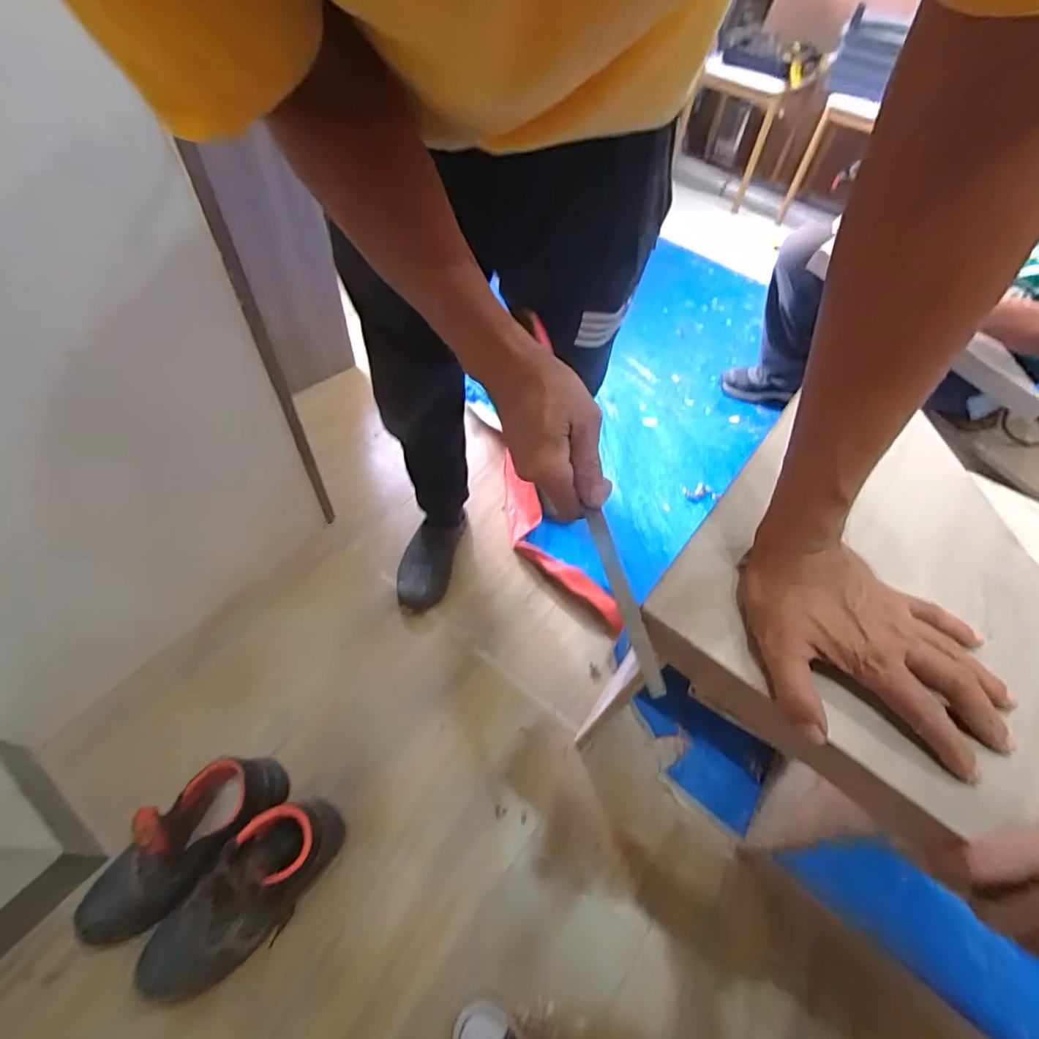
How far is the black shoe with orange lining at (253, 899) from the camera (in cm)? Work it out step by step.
Endpoints: (326, 800), (155, 1001)
Actual size: about 35.0 cm
Size in the image = sqrt((326 - 155)^2 + (1001 - 800)^2) = 264 px
Focal length: about 520 px
Distance from the camera = focal length * actual size / size in the image = 520 * 35.0 / 264 = 68.9 cm
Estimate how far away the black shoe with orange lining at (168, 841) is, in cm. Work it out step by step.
Endpoints: (81, 941), (271, 758)
Actual size: about 36.3 cm
Size in the image = sqrt((271 - 81)^2 + (941 - 758)^2) = 264 px
Distance from the camera = focal length * actual size / size in the image = 520 * 36.3 / 264 = 71.5 cm
